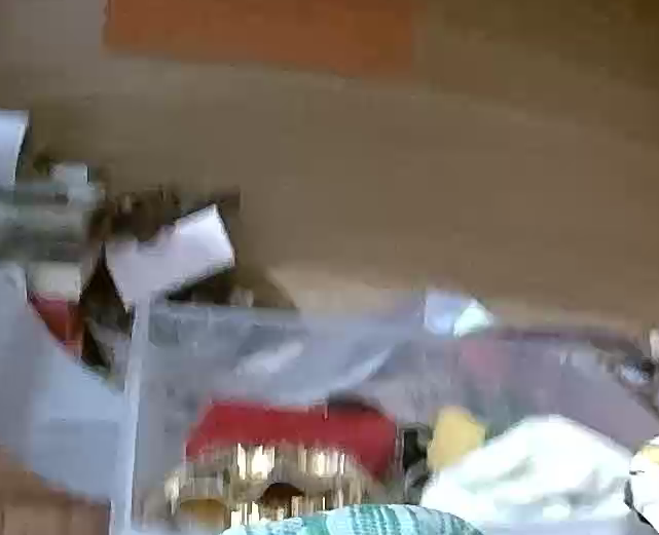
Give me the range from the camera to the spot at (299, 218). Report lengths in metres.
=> roughly 0.455m
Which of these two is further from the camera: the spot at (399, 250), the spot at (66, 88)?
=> the spot at (399, 250)
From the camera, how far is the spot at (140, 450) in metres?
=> roughly 0.193m
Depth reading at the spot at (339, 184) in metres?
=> roughly 0.453m
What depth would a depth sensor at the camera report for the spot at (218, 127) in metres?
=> roughly 0.419m
